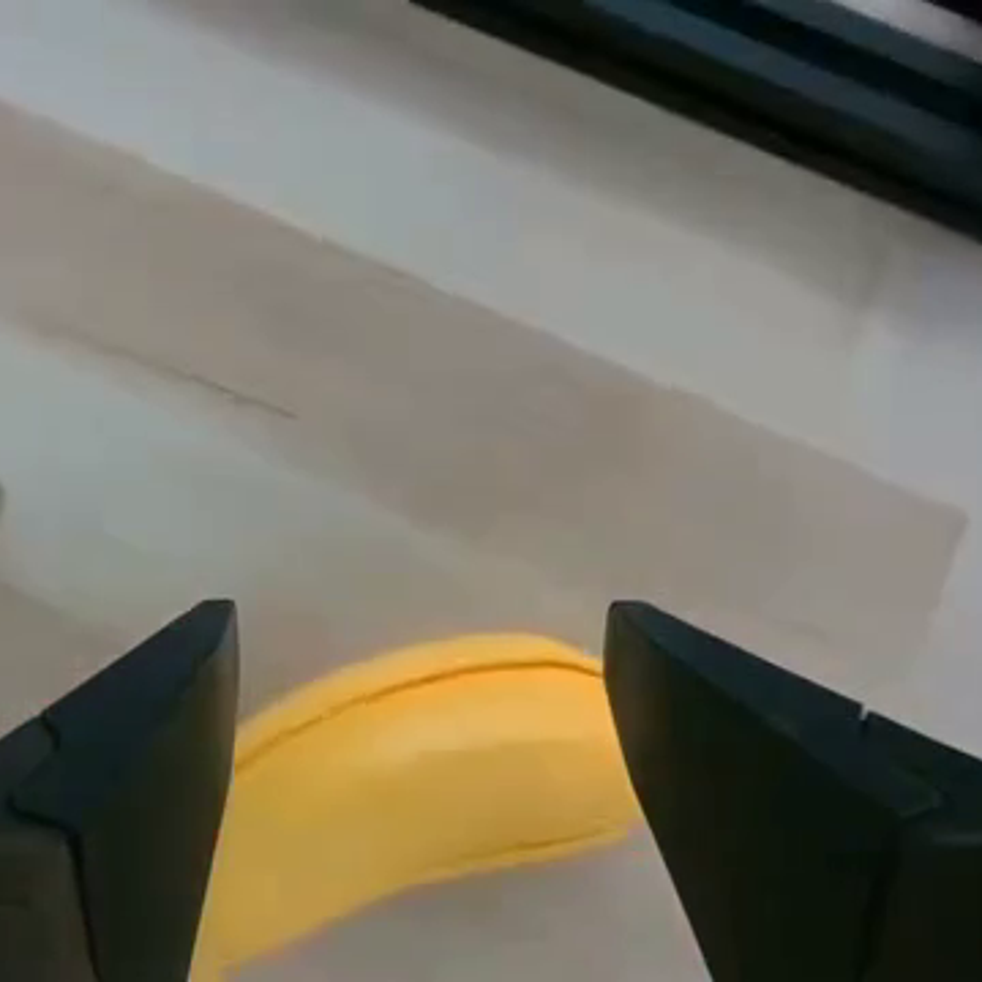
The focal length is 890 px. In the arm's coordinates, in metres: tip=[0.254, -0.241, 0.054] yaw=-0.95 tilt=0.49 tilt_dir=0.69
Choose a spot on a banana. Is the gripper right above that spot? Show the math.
Banana: at (429, 773)
Spot straight below the gripper: (427, 624)
Gap right in the picture ≈ 0.000 m
Gap up in the picture ≈ -0.023 m
Picture right, in the arm's axes = (cos(yaw), sin(yaw)) = (cos(-0.95), sin(-0.95)) = (0.582, -0.813)
Picture up, in the arm's axes = (-sin(yaw), cos(yaw)) = (0.813, 0.582)
Move = gap right × picture right + gap up × picture up = 0.000 × (0.582, -0.813) + (-0.023) × (0.813, 0.582) = (-0.019, -0.013) m
Goal = tip + move = (0.254, -0.241) + (-0.019, -0.013) = (0.235, -0.254) m
Distance to move = √((-0.019)² + (-0.013)²) = 0.023 m
Lined up (within 0.02 m)? 0.023 ≥ 0.02, so no
